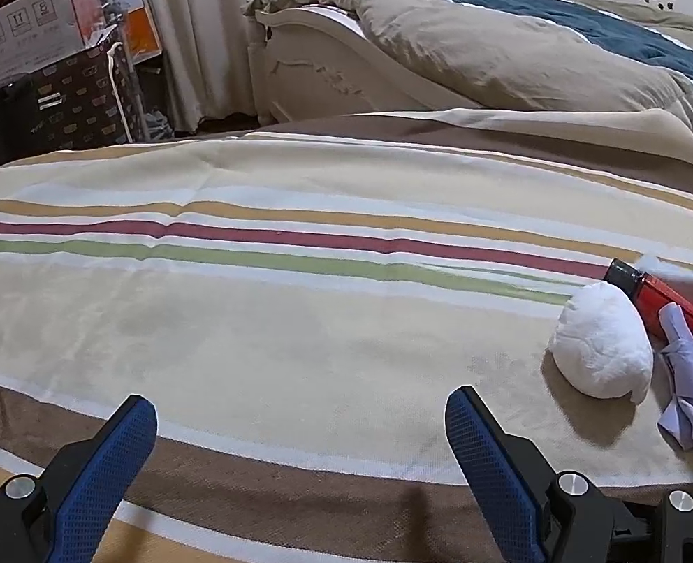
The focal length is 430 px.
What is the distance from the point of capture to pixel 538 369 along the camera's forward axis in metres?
0.16

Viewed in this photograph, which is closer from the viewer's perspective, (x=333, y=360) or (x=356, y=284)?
(x=333, y=360)

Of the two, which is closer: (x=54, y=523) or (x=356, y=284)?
(x=54, y=523)

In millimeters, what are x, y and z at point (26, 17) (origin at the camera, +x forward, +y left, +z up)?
(571, 637, 557)

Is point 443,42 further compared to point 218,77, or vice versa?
point 218,77

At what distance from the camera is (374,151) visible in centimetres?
28.5

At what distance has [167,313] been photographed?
182mm

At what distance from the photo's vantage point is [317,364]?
0.16 metres

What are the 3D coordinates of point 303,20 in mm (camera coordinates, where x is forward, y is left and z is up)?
(864, 84, 608)

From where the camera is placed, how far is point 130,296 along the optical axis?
0.621 feet

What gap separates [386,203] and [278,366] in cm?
12.3

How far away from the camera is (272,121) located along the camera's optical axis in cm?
156.8

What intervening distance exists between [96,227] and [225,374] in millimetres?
146

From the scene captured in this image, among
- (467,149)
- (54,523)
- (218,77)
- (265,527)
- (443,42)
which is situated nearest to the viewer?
(54,523)

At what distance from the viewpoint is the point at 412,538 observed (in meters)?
0.12

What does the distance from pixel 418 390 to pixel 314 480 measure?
5.1 cm

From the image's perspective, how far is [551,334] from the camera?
175mm

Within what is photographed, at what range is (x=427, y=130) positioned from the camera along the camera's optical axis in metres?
0.31

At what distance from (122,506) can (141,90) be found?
1685 mm

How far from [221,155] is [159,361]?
0.562 ft

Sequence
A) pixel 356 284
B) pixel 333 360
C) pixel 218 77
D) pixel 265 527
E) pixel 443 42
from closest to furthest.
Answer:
pixel 265 527
pixel 333 360
pixel 356 284
pixel 443 42
pixel 218 77

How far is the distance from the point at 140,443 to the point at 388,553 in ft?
0.26

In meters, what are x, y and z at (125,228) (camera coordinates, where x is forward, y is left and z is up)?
(0.229, 0.131, 0.032)
